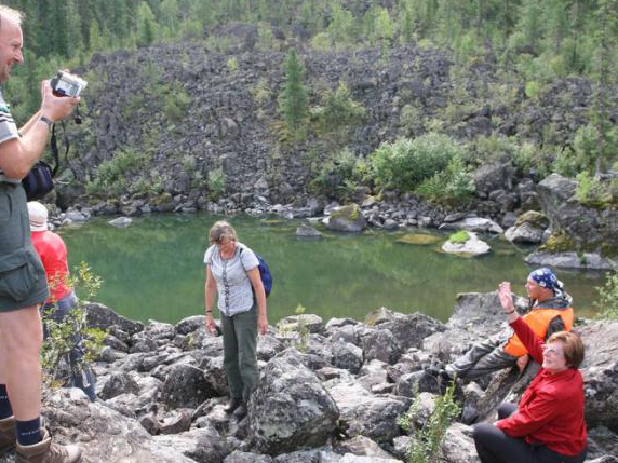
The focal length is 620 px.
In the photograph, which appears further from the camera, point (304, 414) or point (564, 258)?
point (564, 258)

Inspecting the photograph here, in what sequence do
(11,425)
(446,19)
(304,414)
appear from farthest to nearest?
(446,19)
(304,414)
(11,425)

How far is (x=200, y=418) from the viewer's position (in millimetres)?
6554

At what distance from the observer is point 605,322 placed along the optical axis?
249 inches

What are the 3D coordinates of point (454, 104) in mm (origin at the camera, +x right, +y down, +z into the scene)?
(9288, -8155, 39743)

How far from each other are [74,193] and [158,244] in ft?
46.3

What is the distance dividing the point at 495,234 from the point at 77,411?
2466 cm

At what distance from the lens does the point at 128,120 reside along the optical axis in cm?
4753

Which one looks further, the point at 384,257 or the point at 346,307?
the point at 384,257

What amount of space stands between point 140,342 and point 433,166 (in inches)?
940

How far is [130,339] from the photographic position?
12043 millimetres

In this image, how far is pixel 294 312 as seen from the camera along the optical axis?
16.7m

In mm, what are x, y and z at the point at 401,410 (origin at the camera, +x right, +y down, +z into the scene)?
(898, 1746, 6002)

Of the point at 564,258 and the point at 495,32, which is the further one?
the point at 495,32

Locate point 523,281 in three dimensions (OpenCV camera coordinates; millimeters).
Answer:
(6721, 1561, 19474)

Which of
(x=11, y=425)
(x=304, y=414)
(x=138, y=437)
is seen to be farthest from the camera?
(x=304, y=414)

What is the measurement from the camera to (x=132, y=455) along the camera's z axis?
3810 millimetres

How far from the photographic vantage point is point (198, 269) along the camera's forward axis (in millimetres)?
23567

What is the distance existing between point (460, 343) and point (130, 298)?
41.6 ft

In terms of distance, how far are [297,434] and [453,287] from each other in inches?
581

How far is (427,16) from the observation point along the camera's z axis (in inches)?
2128

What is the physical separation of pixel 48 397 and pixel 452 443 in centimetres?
330

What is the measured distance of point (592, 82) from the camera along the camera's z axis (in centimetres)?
3765
